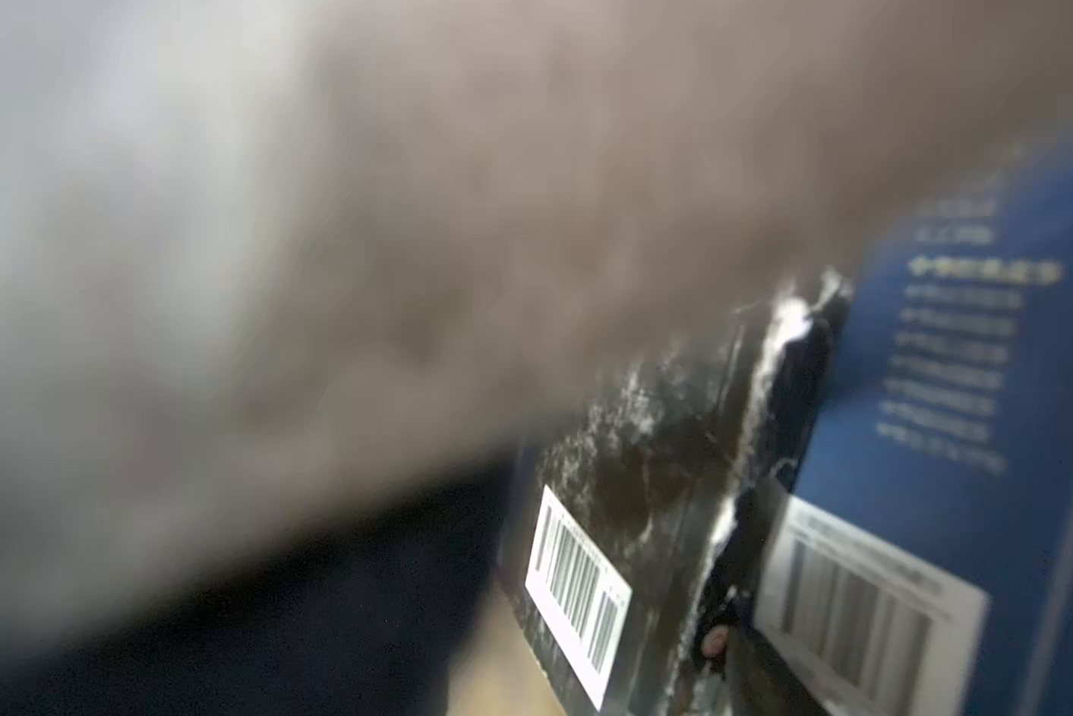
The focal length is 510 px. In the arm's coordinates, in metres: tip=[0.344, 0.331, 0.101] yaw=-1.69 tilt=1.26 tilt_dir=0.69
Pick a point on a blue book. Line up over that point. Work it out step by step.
Blue book: at (1050, 413)
Spot straight below the gripper: (629, 657)
Gap right in the image ≈ 0.061 m
Gap up in the image ≈ 0.037 m
Image right, in the arm's axes = (cos(yaw), sin(yaw)) = (cos(-1.69), sin(-1.69)) = (-0.119, -0.993)
Image up, in the arm's axes = (-sin(yaw), cos(yaw)) = (0.993, -0.119)
Move = gap right · image right + gap up · image up = 0.061 · (-0.119, -0.993) + 0.037 · (0.993, -0.119) = (0.029, -0.065) m
New position = tip + move = (0.344, 0.331) + (0.029, -0.065) = (0.373, 0.266) m
Length of the move = √(0.029² + (-0.065)²) = 0.071 m
Lined up to begin with (within 0.02 m)? 0.071 ≥ 0.02, so no
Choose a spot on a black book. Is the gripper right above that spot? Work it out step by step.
Black book: at (654, 539)
Spot straight below the gripper: (629, 657)
Gap right in the image ≈ 0.006 m
Gap up in the image ≈ 0.021 m
Image right, in the arm's axes = (cos(yaw), sin(yaw)) = (cos(-1.69), sin(-1.69)) = (-0.119, -0.993)
Image up, in the arm's axes = (-sin(yaw), cos(yaw)) = (0.993, -0.119)
Move = gap right · image right + gap up · image up = 0.006 · (-0.119, -0.993) + 0.021 · (0.993, -0.119) = (0.020, -0.008) m
New position = tip + move = (0.344, 0.331) + (0.020, -0.008) = (0.364, 0.323) m
Length of the move = √(0.020² + (-0.008)²) = 0.022 m
Lined up (within 0.02 m)? 0.022 ≥ 0.02, so no
